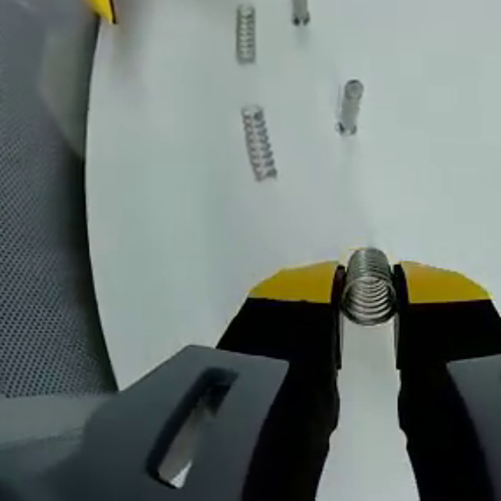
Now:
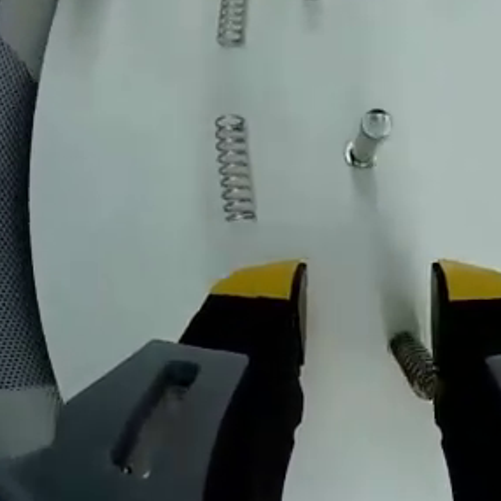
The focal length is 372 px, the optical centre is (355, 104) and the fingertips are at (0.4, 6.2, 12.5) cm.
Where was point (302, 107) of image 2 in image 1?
[302, 100]
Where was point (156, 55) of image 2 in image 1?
[190, 73]
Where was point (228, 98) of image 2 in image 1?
[248, 99]
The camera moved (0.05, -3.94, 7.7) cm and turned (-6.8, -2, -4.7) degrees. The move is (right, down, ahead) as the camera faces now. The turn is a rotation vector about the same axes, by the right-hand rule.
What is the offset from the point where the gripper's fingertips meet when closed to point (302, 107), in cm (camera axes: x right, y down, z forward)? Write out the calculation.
Match in image 1: (302, 100)
Lens distortion: small
With the camera's turn undone = (302, 100) rotated by (6.8, 2, 4.7) degrees = (317, 52)
Parallax in y = 52 - 107 = -55 px
Pixels from centre = 52 - 104 = -52 px
Depth = (focal length * move down - pixels from centre * move ahead) / parallax = (372 * (-3.94) - (-52) * 7.7) / (-55) = (-1465.68 - (-400.4)) / (-55) = -1065.28 / (-55) = 19.4 cm
Right of the camera = (x - centre x) * depth / focal length = (302 - 355) * 19.4 / 372 = -2.8 cm
Down from the camera = (y - centre y) * depth / focal length = (107 - 104) * 19.4 / 372 = 0.2 cm
Offset = (right, down, depth) - fingertips = (-2.8, 0.2, 19.4) - (0.4, 6.2, 12.5) = (-3.2, -6.0, 6.9) cm
Between the fingers? no
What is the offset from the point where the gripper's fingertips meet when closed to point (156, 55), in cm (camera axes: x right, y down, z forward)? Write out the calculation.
Match in image 1: (190, 73)
Lens distortion: too large to triangulate
Depth by eye ≈ 19.8 cm
Right of the camera ≈ -11.9 cm
Down from the camera ≈ -2.9 cm
Offset = (right, down, depth) - fingertips = (-11.9, -2.9, 19.8) - (0.4, 6.2, 12.5) = (-12.3, -9.1, 7.3) cm
Between the fingers? no
